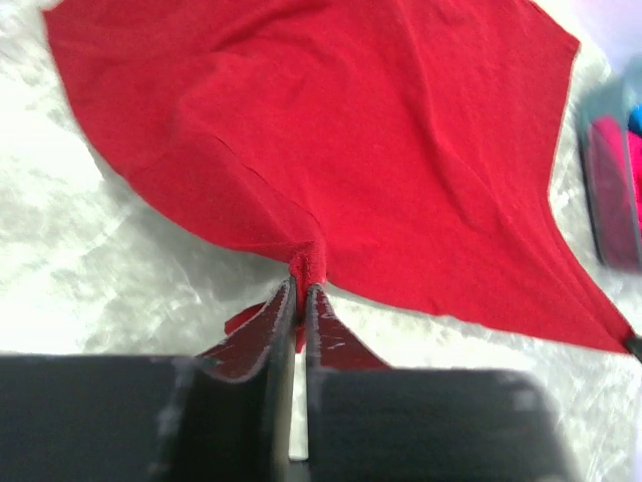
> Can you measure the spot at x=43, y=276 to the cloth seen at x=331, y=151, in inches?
Around 10.6 in
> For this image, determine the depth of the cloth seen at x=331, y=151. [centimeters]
Around 39.7 cm
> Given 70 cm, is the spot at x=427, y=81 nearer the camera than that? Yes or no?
Yes
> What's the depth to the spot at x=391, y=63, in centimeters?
Around 42.6 cm
